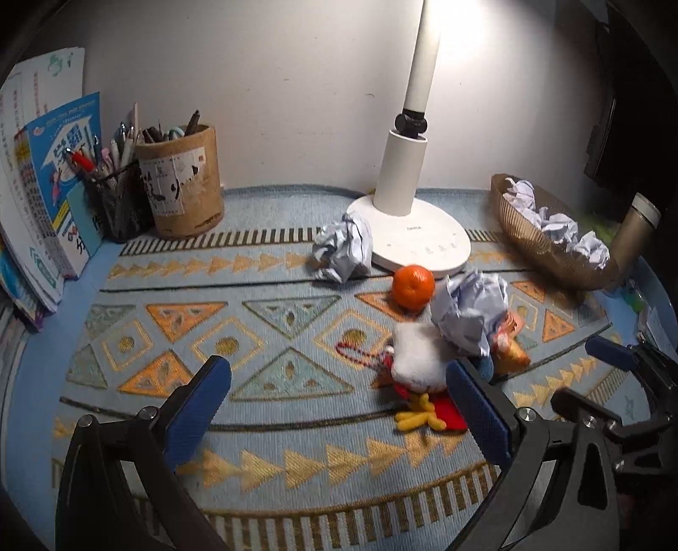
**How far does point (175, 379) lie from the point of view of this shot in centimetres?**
~15.9cm

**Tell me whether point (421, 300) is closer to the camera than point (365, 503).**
no

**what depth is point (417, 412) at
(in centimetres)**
~15.7cm

